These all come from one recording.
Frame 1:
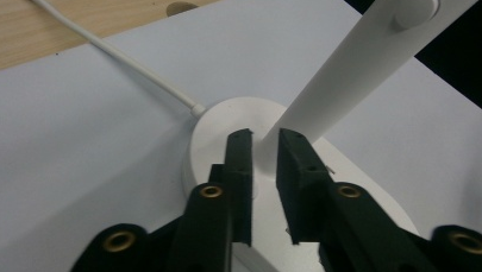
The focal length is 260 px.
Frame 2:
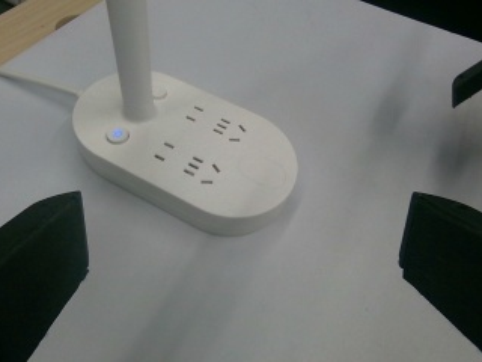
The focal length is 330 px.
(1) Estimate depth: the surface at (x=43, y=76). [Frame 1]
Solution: Looks like 17.5 cm.
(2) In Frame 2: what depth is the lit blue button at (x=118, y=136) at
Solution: I'd estimate 23.0 cm.
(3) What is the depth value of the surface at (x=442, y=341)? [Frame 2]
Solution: It's about 22.6 cm away.
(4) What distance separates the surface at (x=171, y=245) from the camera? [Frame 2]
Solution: Somewhere near 22.7 cm.
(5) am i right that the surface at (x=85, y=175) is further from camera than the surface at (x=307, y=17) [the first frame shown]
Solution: No.
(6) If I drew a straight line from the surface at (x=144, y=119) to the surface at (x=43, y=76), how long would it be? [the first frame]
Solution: Around 7.3 cm.
